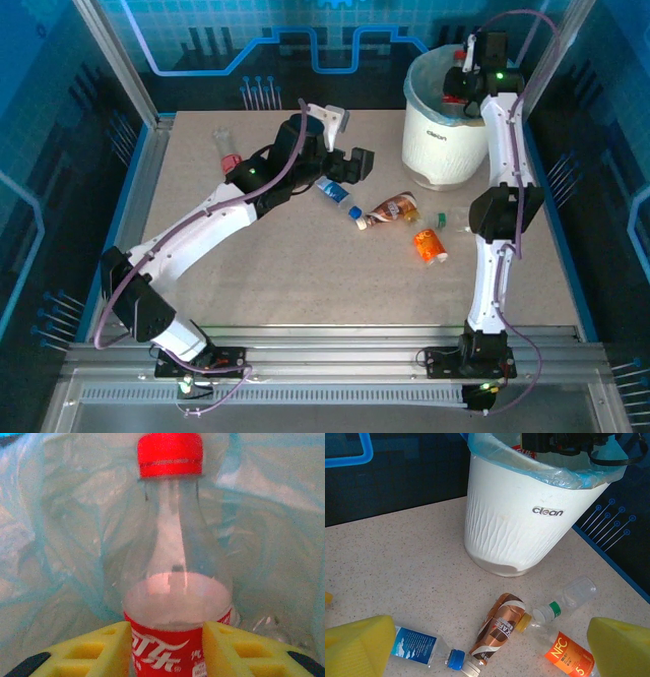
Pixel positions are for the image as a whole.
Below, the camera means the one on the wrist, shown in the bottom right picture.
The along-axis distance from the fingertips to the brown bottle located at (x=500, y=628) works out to 191 mm.
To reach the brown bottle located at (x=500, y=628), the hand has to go right.
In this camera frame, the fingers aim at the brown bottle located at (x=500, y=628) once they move down.
